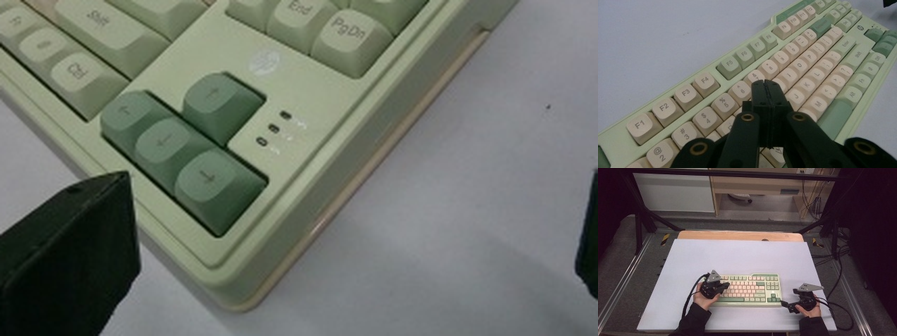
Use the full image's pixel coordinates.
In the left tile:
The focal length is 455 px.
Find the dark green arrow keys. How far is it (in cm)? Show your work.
Location: (175, 149)
Opposite edges: (156, 180), (240, 85)
Apparent size = sqrt((240 - 156)^2 + (180 - 85)^2) = 127 px
True size: about 3.5 cm
Depth = focal length * true size / apparent size = 455 * 3.5 / 127 = 12.5 cm
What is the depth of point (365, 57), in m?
0.126
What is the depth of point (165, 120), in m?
0.127
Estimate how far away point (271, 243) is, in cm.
11.5
